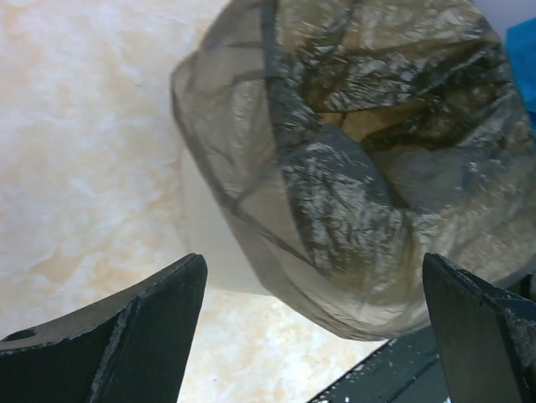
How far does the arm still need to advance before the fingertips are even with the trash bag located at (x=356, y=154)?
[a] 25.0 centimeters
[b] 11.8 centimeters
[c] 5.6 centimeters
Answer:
c
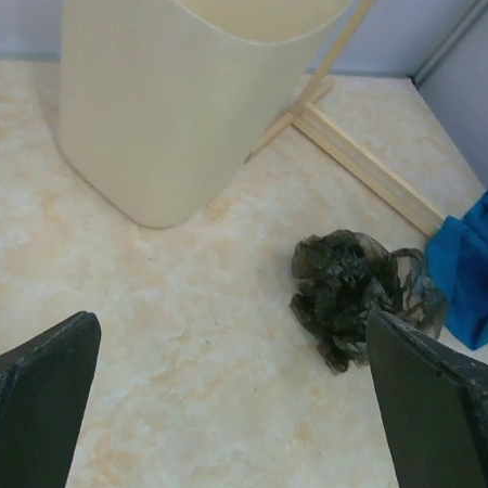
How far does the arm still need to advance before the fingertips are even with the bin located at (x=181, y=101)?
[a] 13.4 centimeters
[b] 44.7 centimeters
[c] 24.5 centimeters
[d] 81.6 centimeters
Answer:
c
